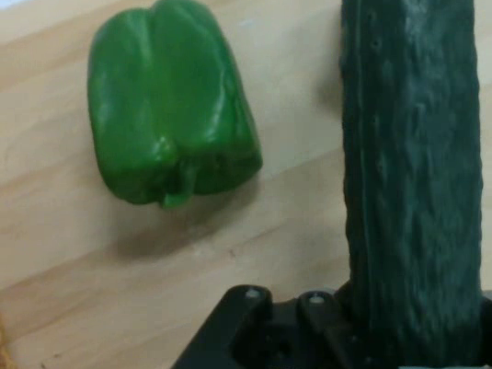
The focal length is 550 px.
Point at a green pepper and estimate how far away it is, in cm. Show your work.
Position in the image: (169, 112)
Endpoints: (138, 8), (191, 196)
Span in pixels = √((191 − 138)² + (196 − 8)²) = 195 px
Actual span ≈ 8.3 cm
Depth = focal length × actual span ÷ span in pixels = 550 × 8.3 ÷ 195 = 23.4 cm
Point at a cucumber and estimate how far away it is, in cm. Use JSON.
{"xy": [410, 144], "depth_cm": 12.3}
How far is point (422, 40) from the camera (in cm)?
12.3
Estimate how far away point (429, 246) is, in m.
0.12
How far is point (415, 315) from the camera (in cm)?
12.3
